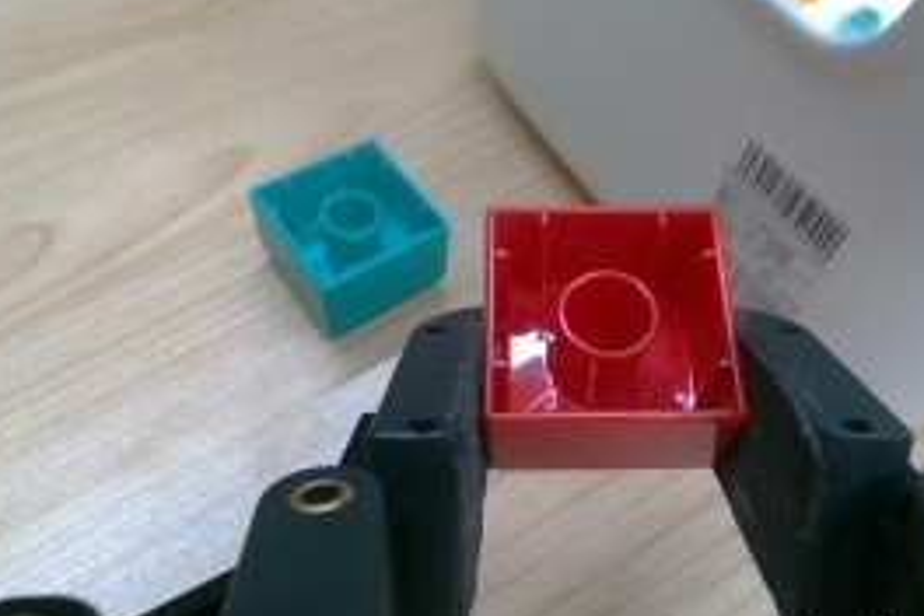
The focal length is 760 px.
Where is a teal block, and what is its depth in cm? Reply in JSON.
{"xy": [351, 229], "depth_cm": 17.1}
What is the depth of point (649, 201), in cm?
17.0
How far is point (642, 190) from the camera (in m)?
0.169
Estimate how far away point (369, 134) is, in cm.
20.6
